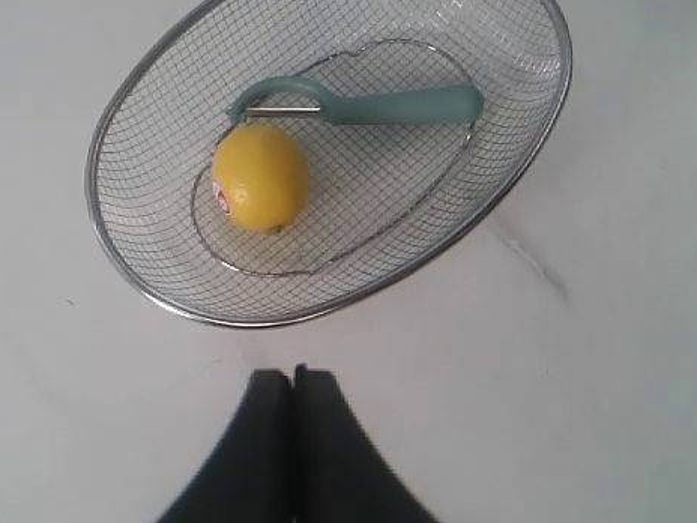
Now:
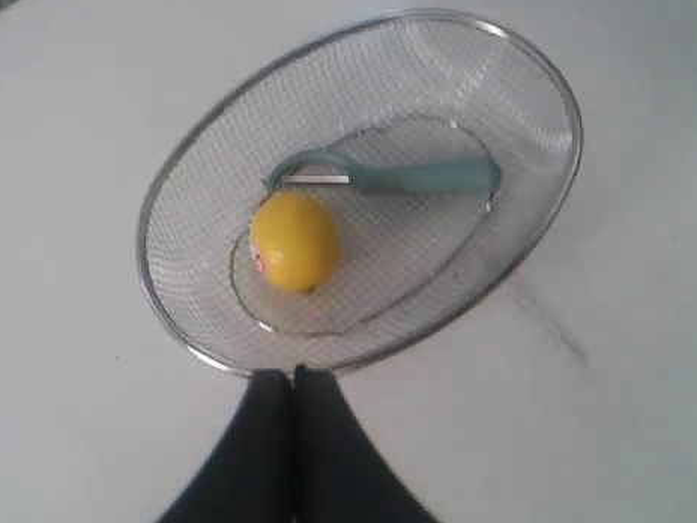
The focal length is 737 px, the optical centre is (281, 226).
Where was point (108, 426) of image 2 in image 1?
[63, 375]
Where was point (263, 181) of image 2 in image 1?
[226, 110]
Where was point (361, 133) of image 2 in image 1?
[332, 57]
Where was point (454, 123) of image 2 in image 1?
[433, 47]
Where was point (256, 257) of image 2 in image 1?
[219, 195]
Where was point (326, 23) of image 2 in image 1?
out of view
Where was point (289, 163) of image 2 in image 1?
[254, 91]
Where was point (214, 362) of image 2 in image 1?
[175, 309]
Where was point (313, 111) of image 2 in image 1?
[280, 34]
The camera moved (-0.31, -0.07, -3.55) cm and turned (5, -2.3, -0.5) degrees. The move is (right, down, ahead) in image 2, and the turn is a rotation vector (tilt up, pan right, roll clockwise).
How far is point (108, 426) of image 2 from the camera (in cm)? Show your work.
Match in image 1: (63, 375)
Lens distortion: small
Corrected for the turn = (63, 375) rotated by (-5, 2.3, 0.5) degrees = (89, 439)
Disparity in x = 89 − 108 = -19 px
Pixels from centre = 89 − 281 = -192 px
Depth = (focal length × move right − pixels from centre × move ahead) ÷ disparity = (737 × (-0.31) − (-192) × (-3.55)) ÷ (-19) = (-228.47 − 681.6) ÷ (-19) = -910.07 ÷ (-19) = 47.9 cm
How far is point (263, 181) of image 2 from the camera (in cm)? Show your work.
Match in image 1: (226, 110)
Lens distortion: small
Corrected for the turn = (226, 110) rotated by (-5, 2.3, 0.5) degrees = (257, 175)
Disparity in x = 257 − 263 = -6 px, too small to triangulate
Depth ≈ 53.2 cm
